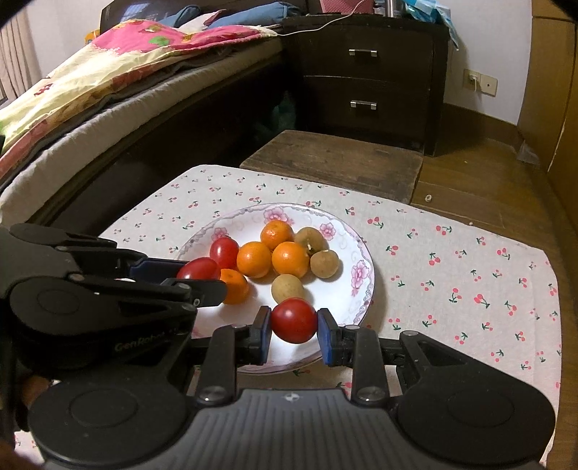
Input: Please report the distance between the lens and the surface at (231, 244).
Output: 10.1 inches
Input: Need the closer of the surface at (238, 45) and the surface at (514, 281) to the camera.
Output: the surface at (514, 281)
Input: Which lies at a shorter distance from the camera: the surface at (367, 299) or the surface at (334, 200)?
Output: the surface at (367, 299)
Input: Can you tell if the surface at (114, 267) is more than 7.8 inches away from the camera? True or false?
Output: false
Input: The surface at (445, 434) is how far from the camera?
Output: 1.5 inches
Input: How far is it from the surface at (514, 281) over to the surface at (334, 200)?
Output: 9.4 inches
